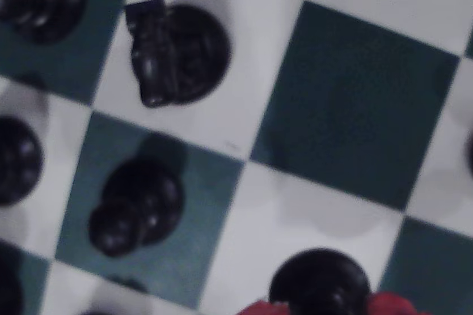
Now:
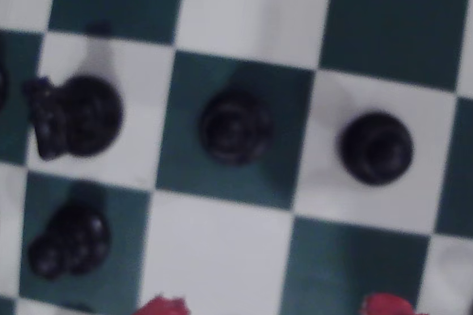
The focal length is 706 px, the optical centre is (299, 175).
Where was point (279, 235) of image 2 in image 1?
[383, 236]
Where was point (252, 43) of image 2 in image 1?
[396, 12]
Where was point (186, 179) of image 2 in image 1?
[292, 155]
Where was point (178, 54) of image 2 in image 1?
[307, 6]
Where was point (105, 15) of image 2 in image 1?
out of view
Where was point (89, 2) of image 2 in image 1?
out of view
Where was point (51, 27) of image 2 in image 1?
out of view
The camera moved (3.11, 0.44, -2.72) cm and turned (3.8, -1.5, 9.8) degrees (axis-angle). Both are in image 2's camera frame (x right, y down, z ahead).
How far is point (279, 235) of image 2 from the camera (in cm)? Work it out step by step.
In image 1: (383, 236)
Lens distortion: small
With the camera's turn undone = (383, 236) rotated by (-3.8, 1.5, -9.8) degrees = (416, 267)
Shift in x = 416 - 279 = 137 px
Pixels from centre = 416 - 299 = 117 px
Depth = (focal length * move right - pixels from centre * move ahead) / shift = (706 * 3.11 - 117 * (-2.72)) / 137 = (2195.66 - (-318.24)) / 137 = 2513.9 / 137 = 18.3 cm
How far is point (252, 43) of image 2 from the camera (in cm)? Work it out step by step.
In image 1: (396, 12)
Lens distortion: too large to triangulate
Depth ≈ 17.6 cm
